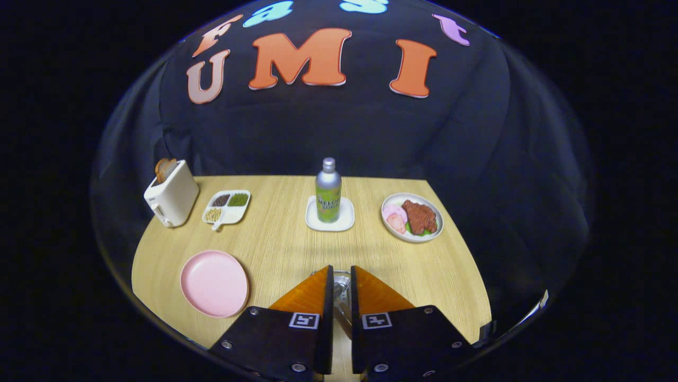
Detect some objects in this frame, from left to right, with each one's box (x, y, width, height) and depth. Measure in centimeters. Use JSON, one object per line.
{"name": "white divided dish", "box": [202, 189, 50, 42], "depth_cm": 44.1}
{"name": "white divided dish", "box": [305, 195, 50, 36], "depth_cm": 47.4}
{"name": "green silver bottle", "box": [316, 158, 25, 65], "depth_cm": 36.8}
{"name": "white divided dish", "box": [380, 193, 63, 50], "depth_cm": 52.8}
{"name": "brown fried meat", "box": [402, 199, 35, 36], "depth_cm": 44.4}

